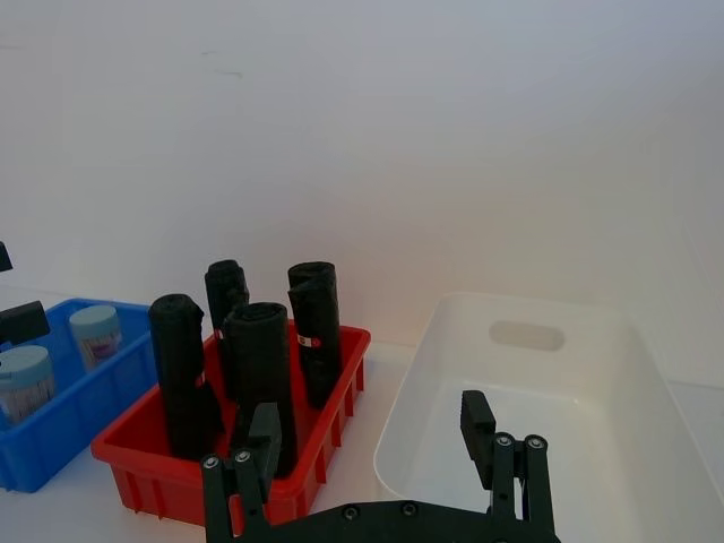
Determine whether the tubs @ (25, 379) is positioned at a distance of less than 200 millimetres from the camera. (yes/no)
No.
which one closer to camera, point (584, 225) or point (180, 127)?
Point (584, 225).
Which is nearer to the camera, would you say: point (45, 175) or point (630, 70)?
Point (630, 70).
Compute the depth of point (574, 22) in camera coordinates.
Around 428 millimetres.
So how far away from us is point (25, 399) in this picture?
Around 448 millimetres.
How far is point (679, 24) from where the picture was taken?
Around 407 millimetres.
Find the distance between the tubs @ (25, 379) and point (679, 24).
Around 715 millimetres.
I'm wondering how far point (630, 70) is from point (45, 175).
Around 789 millimetres.
